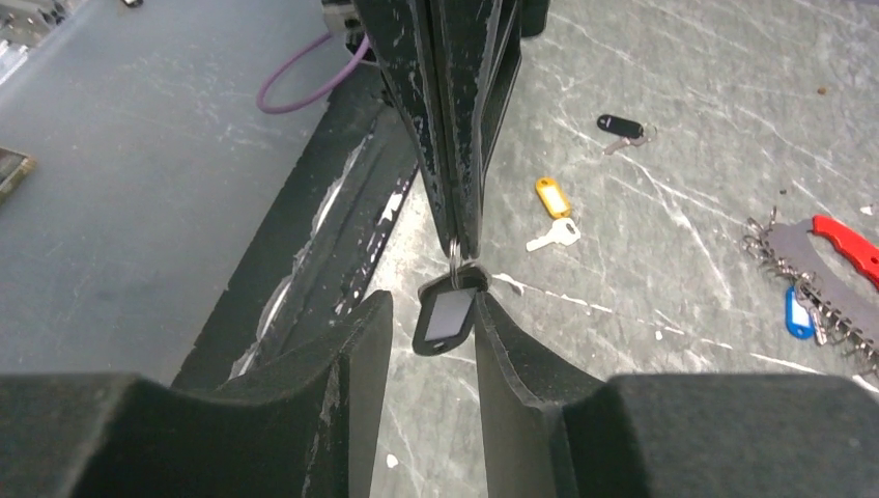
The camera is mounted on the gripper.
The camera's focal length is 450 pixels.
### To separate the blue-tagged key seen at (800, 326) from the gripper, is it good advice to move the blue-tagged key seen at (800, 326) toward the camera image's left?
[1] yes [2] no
2

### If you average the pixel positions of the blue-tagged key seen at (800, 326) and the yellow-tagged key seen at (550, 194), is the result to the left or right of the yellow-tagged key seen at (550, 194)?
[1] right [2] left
1

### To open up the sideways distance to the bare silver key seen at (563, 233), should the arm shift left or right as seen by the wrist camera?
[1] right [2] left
2

